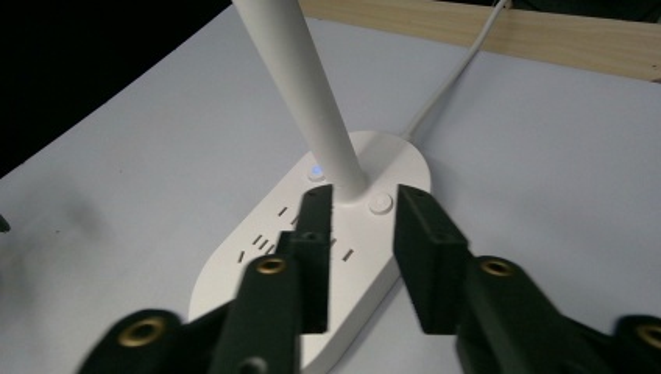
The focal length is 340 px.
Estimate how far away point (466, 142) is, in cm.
24.5
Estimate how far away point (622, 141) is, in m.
0.207
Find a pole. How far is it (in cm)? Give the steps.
Position in the image: (304, 86)
Opposite edges: (285, 104), (327, 83)
Span in pixels = sqrt((327 - 285)**2 + (104 - 83)**2) = 47 px
True span ~ 2.1 cm
Depth = focal length * true span / span in pixels = 340 * 2.1 / 47 = 15.2 cm
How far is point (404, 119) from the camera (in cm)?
27.6
